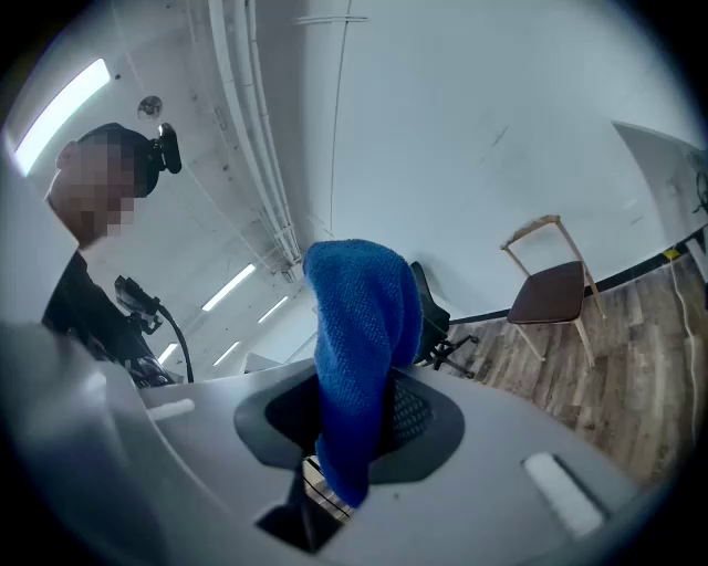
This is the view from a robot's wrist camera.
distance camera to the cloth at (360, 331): 2.9 in
